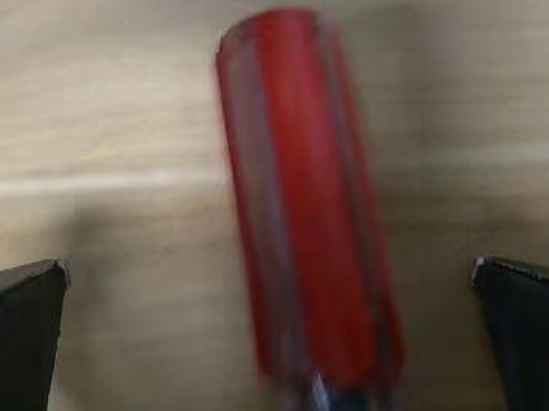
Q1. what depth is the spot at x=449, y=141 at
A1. 12 centimeters

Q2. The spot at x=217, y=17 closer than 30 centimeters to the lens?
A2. yes

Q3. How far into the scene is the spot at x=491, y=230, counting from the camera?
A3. 11 centimeters

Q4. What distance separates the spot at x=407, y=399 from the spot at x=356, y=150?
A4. 4 centimeters

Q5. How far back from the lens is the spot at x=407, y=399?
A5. 10 centimeters

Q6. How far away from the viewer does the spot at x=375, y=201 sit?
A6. 11 centimeters

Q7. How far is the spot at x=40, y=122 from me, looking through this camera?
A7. 12 centimeters

